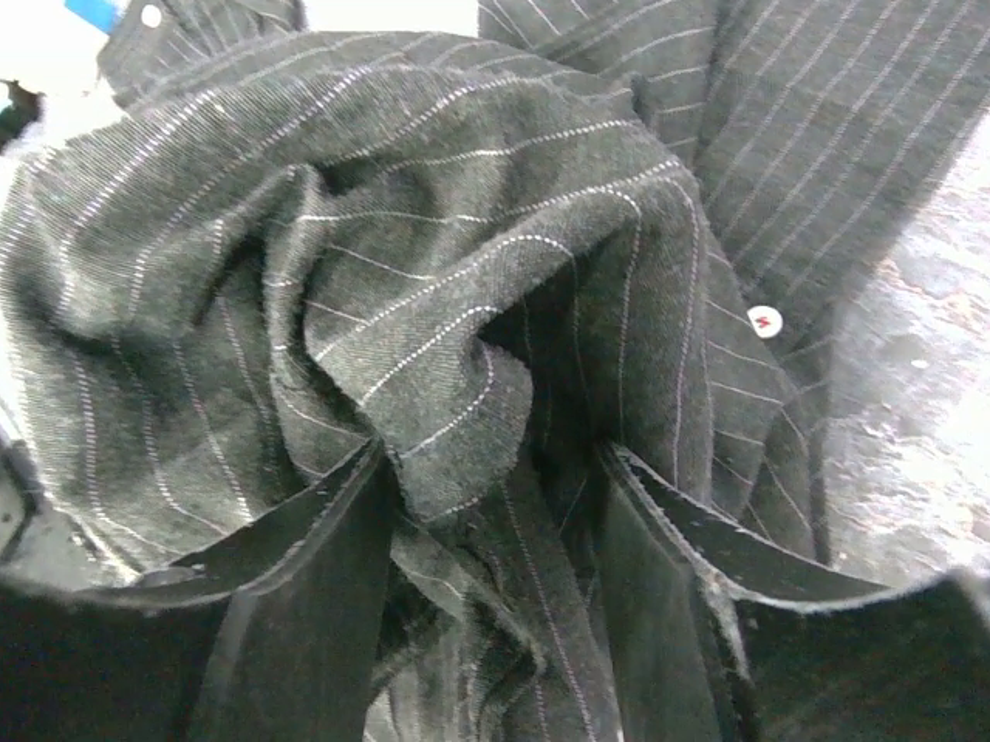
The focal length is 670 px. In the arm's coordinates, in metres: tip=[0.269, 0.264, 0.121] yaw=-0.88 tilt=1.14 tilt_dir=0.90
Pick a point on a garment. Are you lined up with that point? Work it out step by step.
Garment: pixel (430, 243)
Where the gripper would land if it went straight down: (490, 448)
Offset right in the picture ≈ -0.001 m
Offset up in the picture ≈ 0.038 m
Picture right, in the arm's axes = (cos(yaw), sin(yaw)) = (cos(-0.88), sin(-0.88)) = (0.637, -0.771)
Picture up, in the arm's axes = (-sin(yaw), cos(yaw)) = (0.771, 0.637)
Move = offset right · picture right + offset up · picture up = -0.001 · (0.637, -0.771) + 0.038 · (0.771, 0.637) = (0.029, 0.025) m
Goal = tip + move = (0.269, 0.264) + (0.029, 0.025) = (0.298, 0.289) m
Length of the move = √(0.029² + 0.025²) = 0.038 m
Lined up (within 0.02 m)? 0.038 ≥ 0.02, so no
